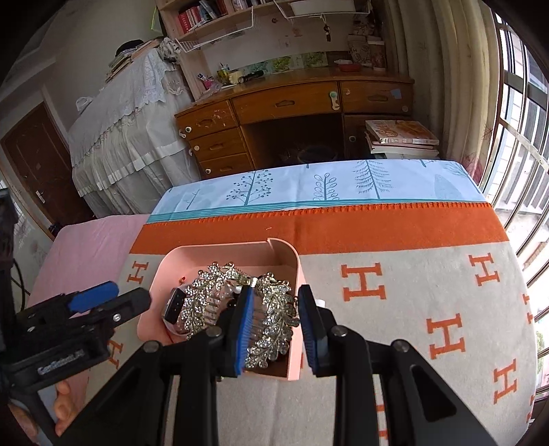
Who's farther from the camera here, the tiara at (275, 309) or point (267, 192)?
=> That would be point (267, 192).
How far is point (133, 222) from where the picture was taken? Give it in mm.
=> 651 mm.
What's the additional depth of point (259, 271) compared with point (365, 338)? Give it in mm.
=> Estimated 76 mm.
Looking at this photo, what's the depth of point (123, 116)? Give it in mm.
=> It's about 892 mm away.
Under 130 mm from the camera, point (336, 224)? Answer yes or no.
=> no
